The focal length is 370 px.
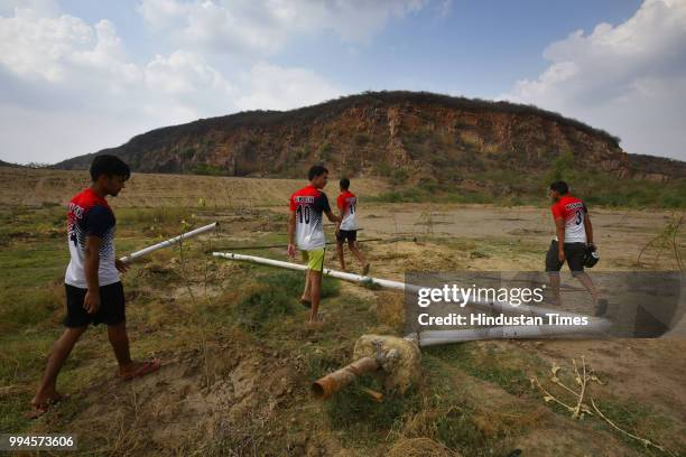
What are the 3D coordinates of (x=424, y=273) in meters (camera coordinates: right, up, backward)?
(1.39, -0.78, -6.37)

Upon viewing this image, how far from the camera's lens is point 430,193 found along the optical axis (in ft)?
104

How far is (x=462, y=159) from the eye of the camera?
38.2 metres

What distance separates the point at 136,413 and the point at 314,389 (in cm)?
138

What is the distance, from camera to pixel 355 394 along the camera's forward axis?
8.36ft

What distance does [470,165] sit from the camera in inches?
1480

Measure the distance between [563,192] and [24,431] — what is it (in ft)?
17.9

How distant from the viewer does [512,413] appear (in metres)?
2.48

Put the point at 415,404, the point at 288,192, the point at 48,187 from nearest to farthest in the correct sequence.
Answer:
the point at 415,404, the point at 48,187, the point at 288,192

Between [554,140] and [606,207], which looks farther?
[554,140]

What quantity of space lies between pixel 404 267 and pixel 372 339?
4163 mm

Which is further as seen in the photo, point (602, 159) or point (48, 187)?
point (602, 159)

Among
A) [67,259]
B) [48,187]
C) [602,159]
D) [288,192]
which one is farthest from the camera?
[602,159]

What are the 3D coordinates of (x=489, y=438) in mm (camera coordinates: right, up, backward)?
(885, -1272, -2250)

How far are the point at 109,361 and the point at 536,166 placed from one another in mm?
42251

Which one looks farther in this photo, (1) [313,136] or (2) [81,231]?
(1) [313,136]

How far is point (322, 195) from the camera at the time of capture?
4.19m

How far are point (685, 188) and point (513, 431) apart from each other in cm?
3205

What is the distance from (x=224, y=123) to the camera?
48469 mm

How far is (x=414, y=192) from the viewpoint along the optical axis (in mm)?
30812

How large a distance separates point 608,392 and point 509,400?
82cm

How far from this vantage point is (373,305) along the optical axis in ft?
15.3

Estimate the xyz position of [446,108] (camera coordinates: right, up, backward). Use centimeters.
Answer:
(1200, 1395, -4303)
